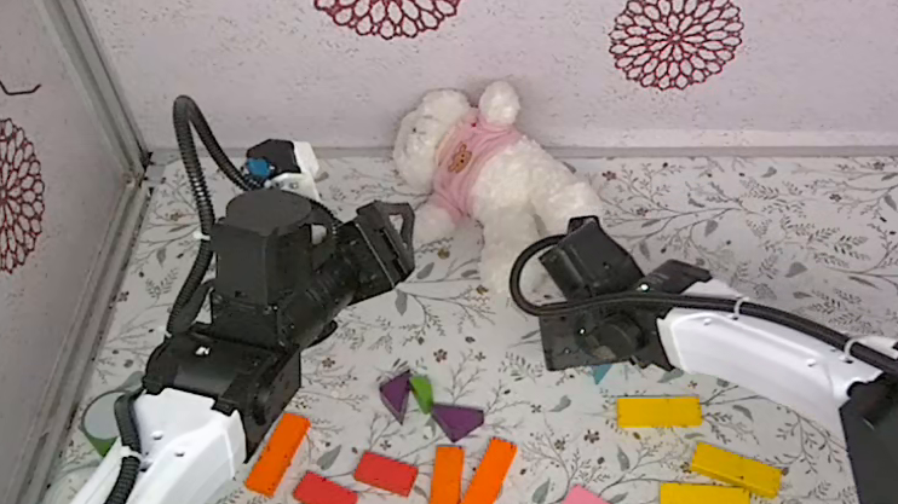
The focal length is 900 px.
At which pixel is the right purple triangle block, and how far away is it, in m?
(455, 421), 0.977 m
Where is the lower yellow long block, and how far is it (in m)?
(674, 498), 0.917 m
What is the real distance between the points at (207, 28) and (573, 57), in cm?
46.0
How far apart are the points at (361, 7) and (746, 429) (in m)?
0.675
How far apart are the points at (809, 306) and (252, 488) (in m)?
0.665
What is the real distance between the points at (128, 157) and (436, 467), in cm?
64.9
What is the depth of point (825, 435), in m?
0.974
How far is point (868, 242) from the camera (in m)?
1.146
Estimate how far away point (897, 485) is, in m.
0.531
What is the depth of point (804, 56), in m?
1.169
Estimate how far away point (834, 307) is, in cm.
107.5
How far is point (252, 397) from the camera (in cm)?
56.4
